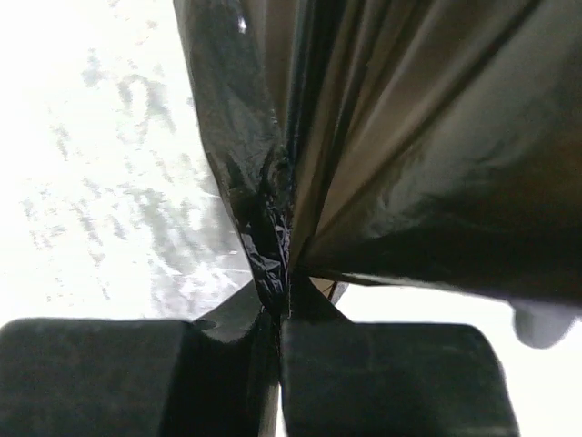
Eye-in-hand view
Camera distance of pixel (466, 312)?
Answer: 290 millimeters
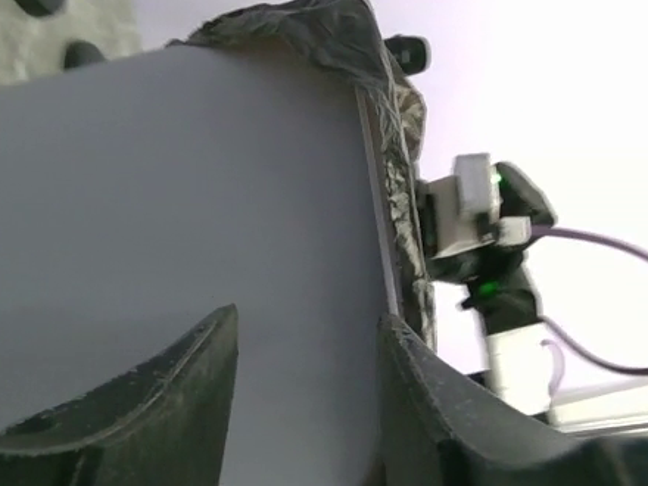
Camera distance of pixel (561, 193)?
Answer: 949 millimeters
